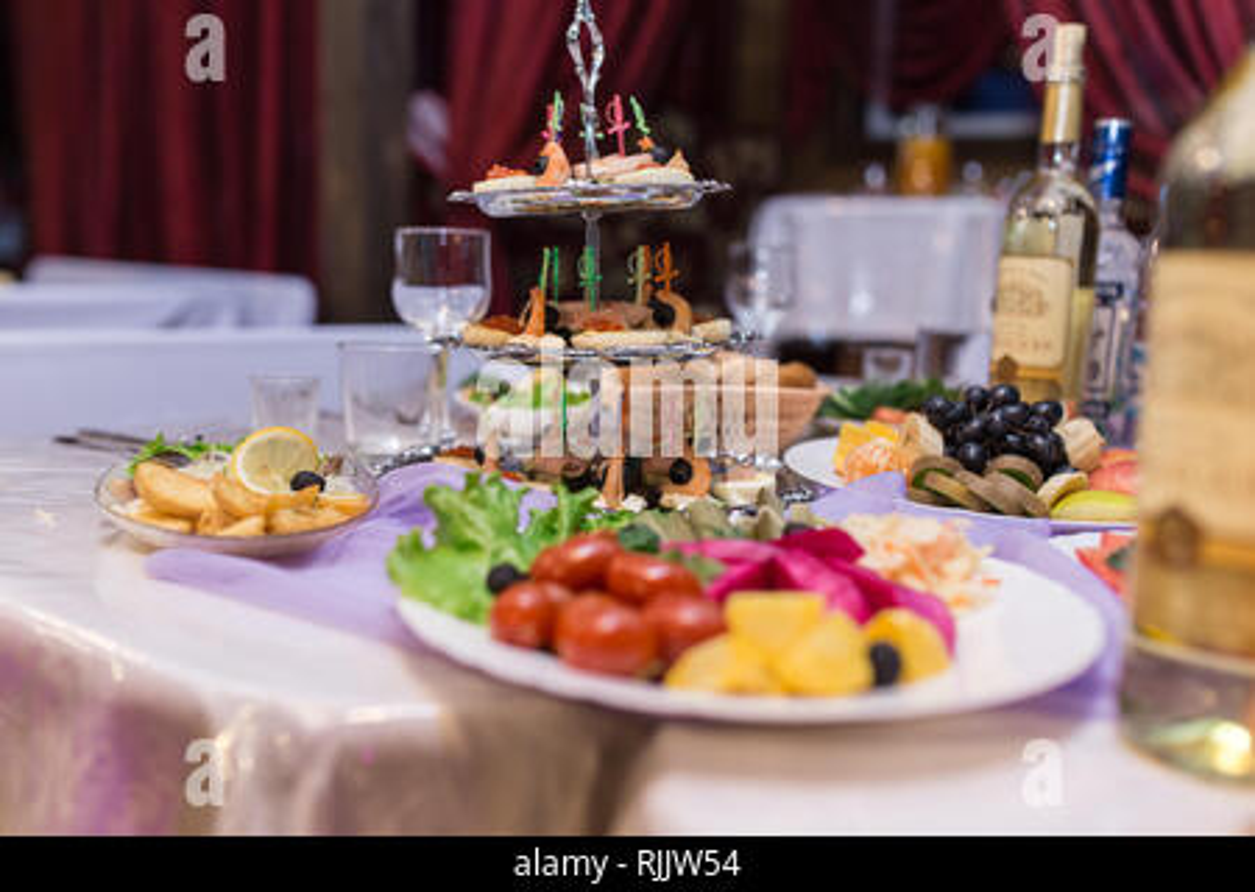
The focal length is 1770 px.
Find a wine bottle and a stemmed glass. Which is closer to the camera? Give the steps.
Wine bottle: at (1050, 249), depth ~ 128.2 cm
Stemmed glass: at (759, 308), depth ~ 143.9 cm
Depths: 128.2 < 143.9
Answer: wine bottle
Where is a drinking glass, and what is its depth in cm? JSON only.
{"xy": [442, 296], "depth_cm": 123.3}
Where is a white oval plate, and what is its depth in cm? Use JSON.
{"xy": [980, 667], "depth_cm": 77.6}
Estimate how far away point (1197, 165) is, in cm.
74.6
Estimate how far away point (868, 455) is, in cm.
109.1
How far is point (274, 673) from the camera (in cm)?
80.4
